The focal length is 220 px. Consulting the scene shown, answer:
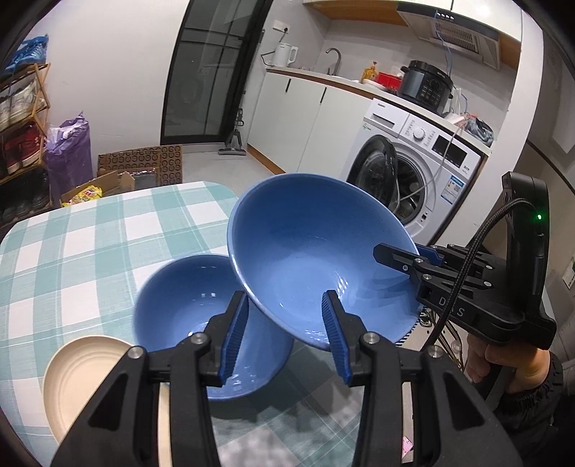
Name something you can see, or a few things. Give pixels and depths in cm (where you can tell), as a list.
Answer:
- washing machine [413,172]: 87.6 cm
- smaller blue bowl [187,305]: 25.5 cm
- checked table [72,252]
- large blue bowl [305,244]: 23.7 cm

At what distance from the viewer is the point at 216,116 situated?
1.692 meters

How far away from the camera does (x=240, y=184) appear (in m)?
1.546

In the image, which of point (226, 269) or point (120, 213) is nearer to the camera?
point (226, 269)

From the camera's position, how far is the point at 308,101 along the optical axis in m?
1.319

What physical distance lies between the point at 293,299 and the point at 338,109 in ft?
4.333

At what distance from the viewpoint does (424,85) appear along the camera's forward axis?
0.715 meters

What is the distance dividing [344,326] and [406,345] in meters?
1.061

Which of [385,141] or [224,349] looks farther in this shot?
[385,141]

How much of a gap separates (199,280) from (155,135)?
1.090 m

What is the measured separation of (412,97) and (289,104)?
0.959 metres

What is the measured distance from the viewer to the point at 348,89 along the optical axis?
106.7 centimetres

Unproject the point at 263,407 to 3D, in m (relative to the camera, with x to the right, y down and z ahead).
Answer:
(-0.027, 0.210, 0.214)

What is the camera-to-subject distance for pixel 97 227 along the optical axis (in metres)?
0.334

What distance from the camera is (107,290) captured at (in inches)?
10.12

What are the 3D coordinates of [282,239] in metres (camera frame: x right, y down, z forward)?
(-0.004, 0.001, 0.224)

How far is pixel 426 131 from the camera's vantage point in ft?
2.411

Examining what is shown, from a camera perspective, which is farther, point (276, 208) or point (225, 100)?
point (225, 100)
